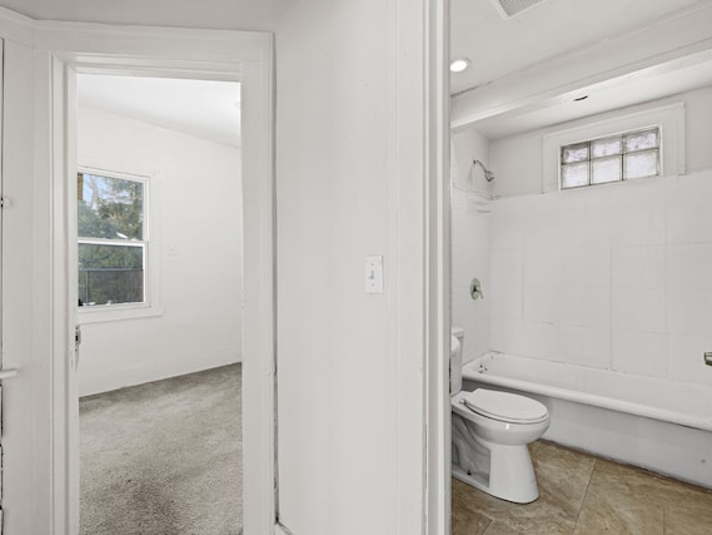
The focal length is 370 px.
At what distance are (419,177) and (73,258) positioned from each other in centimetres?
148

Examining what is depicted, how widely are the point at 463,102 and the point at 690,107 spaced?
1.60 meters

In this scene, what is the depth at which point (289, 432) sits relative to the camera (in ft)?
4.85

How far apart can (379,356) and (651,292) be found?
2.65 metres

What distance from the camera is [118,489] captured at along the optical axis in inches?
77.3

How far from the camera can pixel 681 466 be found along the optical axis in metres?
2.10

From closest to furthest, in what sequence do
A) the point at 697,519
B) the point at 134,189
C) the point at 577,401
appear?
the point at 697,519 < the point at 577,401 < the point at 134,189

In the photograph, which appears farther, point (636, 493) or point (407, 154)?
point (636, 493)

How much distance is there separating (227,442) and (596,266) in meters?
3.07

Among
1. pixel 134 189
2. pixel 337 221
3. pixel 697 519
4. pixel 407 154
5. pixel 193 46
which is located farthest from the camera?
pixel 134 189

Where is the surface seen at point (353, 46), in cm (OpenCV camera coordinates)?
(-1, -72, 121)

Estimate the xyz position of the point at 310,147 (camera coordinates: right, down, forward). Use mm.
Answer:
(-166, -442, 1366)

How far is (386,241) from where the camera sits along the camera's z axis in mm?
1086

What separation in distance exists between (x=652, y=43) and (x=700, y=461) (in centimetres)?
225

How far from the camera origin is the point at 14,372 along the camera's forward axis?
1400mm

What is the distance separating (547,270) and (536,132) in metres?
1.22

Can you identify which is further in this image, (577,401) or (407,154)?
(577,401)

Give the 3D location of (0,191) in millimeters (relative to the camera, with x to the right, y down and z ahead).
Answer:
(-1318, -283, 1383)

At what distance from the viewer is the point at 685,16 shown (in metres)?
1.78

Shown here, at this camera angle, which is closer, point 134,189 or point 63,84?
point 63,84

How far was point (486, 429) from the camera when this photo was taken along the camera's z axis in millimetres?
2019

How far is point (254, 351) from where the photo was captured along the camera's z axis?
1544 mm

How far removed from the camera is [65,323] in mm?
1504
